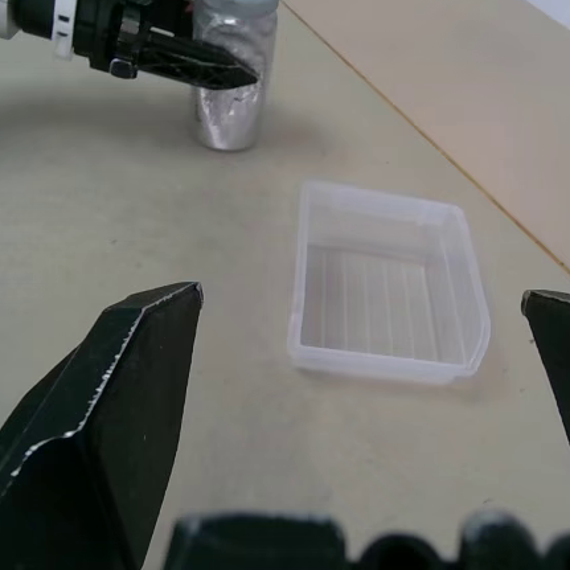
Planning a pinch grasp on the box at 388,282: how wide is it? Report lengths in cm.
10.4 cm
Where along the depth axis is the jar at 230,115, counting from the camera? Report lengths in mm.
338 mm
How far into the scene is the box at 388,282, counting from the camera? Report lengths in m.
0.310 m
